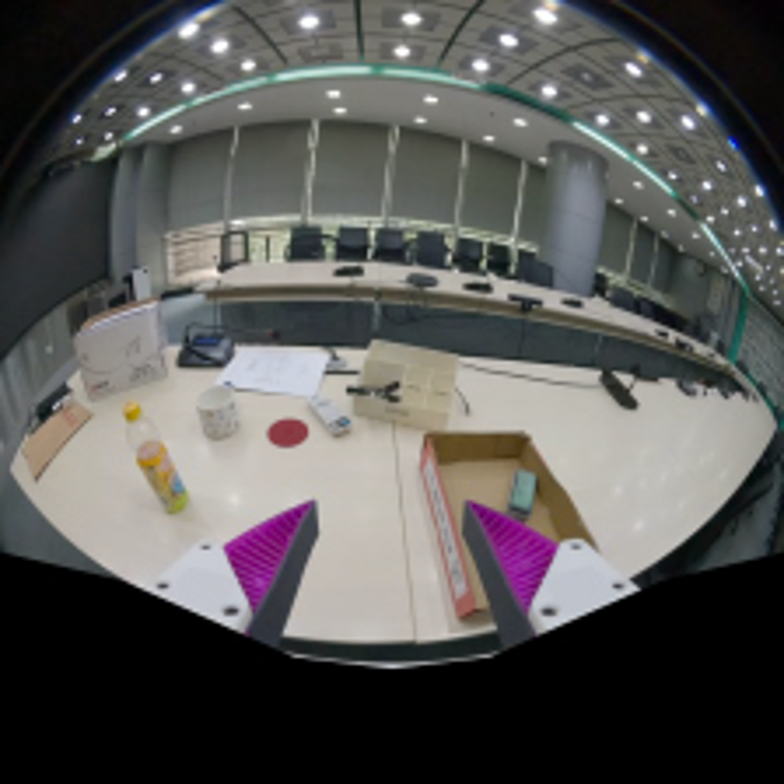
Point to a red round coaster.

(x=288, y=435)

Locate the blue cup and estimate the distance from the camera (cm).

Not found.

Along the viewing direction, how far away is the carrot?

No carrot in this image.

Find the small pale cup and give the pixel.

(x=218, y=411)

